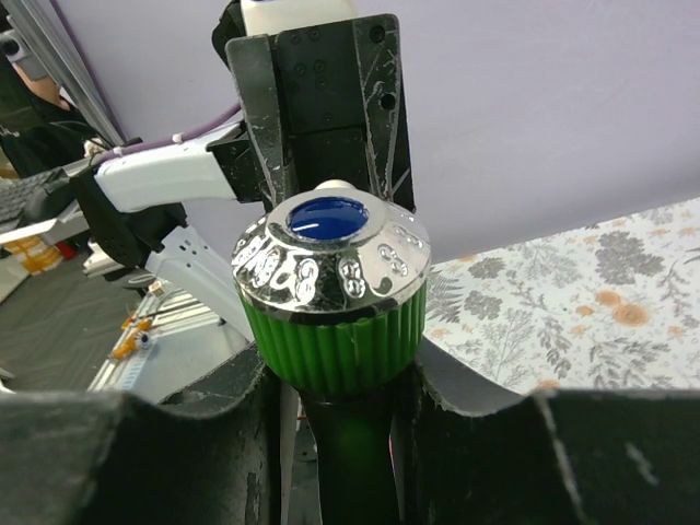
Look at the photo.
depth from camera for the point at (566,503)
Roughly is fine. 3 cm
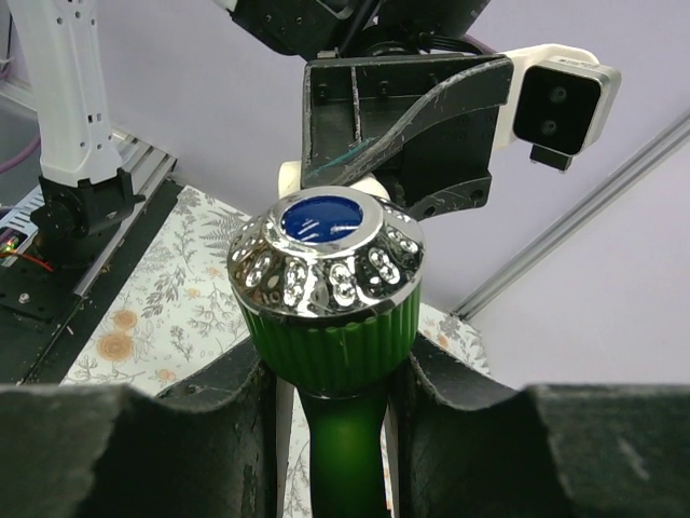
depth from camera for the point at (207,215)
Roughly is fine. 74 cm
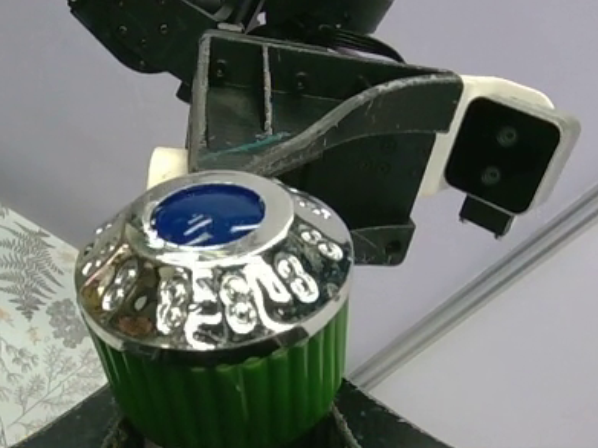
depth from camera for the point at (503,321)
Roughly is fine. 89 cm
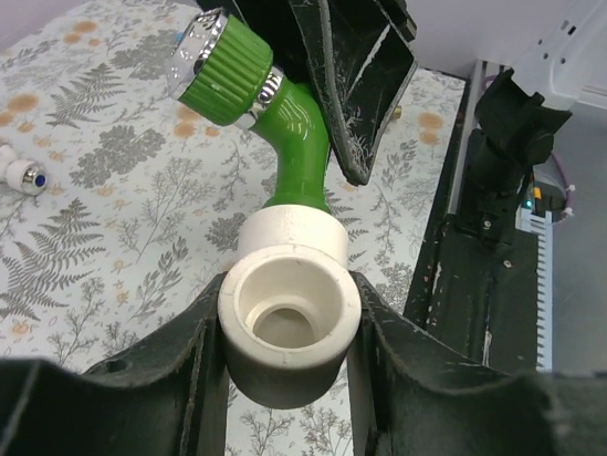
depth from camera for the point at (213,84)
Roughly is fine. 16 cm
